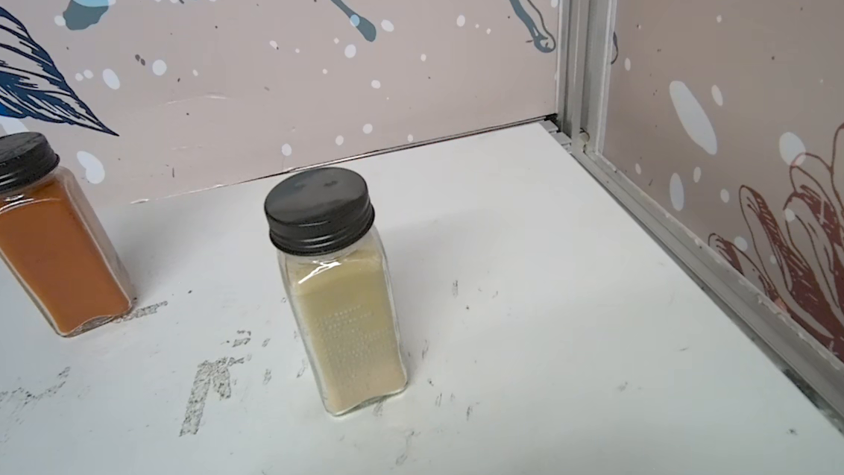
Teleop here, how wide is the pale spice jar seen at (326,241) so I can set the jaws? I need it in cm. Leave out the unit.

4.1

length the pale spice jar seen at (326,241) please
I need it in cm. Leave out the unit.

10.6

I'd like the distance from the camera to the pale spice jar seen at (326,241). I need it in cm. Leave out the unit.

19.6

